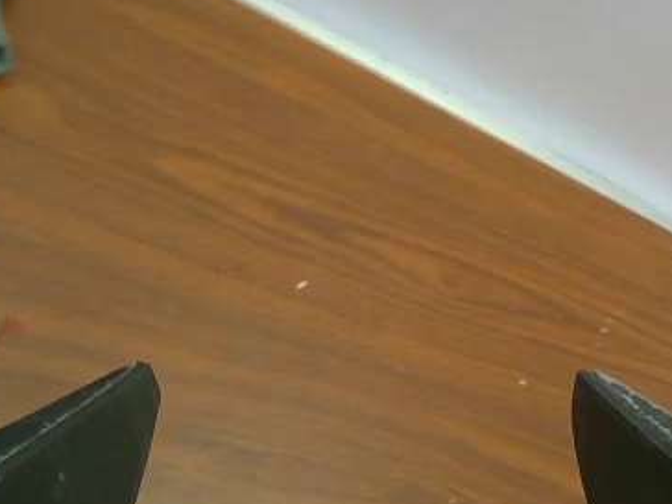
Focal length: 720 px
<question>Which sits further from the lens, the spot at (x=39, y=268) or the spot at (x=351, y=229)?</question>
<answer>spot at (x=351, y=229)</answer>
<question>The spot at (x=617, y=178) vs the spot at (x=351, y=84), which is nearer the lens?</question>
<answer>spot at (x=351, y=84)</answer>
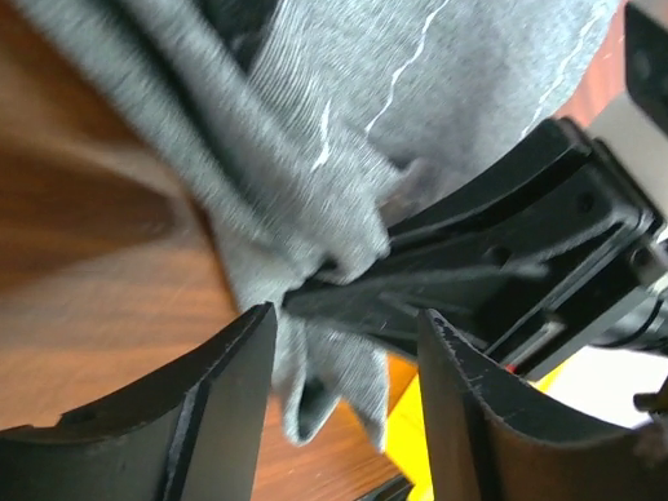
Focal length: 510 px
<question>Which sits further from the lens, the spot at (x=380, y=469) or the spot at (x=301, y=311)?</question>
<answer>spot at (x=380, y=469)</answer>
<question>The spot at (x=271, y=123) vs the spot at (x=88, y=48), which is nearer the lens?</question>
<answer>spot at (x=88, y=48)</answer>
